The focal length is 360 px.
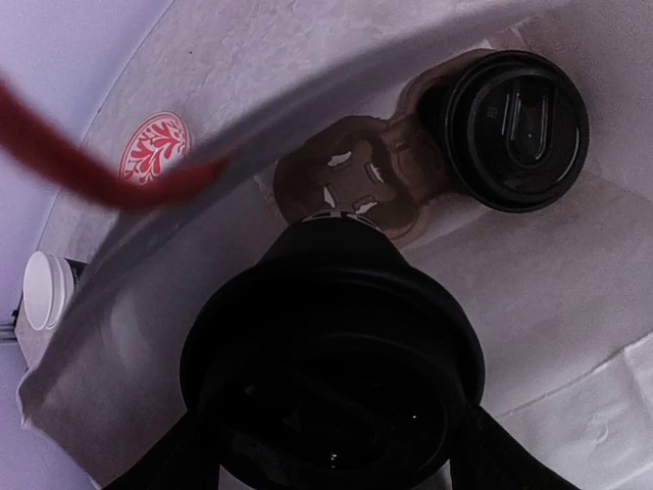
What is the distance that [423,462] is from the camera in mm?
80

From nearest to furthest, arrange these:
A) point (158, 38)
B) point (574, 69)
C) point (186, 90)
point (574, 69) < point (186, 90) < point (158, 38)

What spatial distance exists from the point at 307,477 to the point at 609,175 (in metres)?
0.322

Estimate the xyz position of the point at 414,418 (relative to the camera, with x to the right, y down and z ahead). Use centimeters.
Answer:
(2.1, 4.1, 7.8)

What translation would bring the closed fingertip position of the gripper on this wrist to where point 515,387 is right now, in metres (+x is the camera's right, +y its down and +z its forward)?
(0.154, 0.066, 0.160)

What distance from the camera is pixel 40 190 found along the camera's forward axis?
0.521 m

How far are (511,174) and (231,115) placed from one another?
32.3 centimetres

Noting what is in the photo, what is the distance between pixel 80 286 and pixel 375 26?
43.5 centimetres

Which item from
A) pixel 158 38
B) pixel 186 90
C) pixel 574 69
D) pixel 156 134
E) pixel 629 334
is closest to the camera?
pixel 629 334

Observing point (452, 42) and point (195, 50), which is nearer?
point (452, 42)

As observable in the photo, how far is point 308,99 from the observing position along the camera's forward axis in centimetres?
35.5

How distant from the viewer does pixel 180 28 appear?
45.8cm

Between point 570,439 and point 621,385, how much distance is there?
6.3 cm

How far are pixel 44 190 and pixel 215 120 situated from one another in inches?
16.66

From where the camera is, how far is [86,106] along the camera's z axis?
509 millimetres

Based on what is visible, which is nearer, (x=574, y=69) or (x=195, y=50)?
(x=574, y=69)

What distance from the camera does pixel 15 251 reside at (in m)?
0.531

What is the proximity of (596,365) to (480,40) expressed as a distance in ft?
1.048

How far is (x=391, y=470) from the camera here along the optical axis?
8.1 cm

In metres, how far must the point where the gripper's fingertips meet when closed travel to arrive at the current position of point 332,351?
0.036

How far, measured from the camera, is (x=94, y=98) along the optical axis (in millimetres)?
514

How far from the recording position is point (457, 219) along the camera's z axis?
28.7cm

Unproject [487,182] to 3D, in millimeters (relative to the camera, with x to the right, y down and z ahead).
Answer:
(84, -33, 176)

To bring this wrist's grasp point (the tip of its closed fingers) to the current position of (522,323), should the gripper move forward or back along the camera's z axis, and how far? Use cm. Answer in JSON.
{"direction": "forward", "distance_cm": 16.6}

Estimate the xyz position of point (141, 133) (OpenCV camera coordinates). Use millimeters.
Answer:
(-219, -132, 372)

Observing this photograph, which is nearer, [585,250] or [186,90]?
[585,250]

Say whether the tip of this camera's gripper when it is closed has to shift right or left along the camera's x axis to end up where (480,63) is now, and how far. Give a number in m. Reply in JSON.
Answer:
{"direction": "right", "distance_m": 0.077}
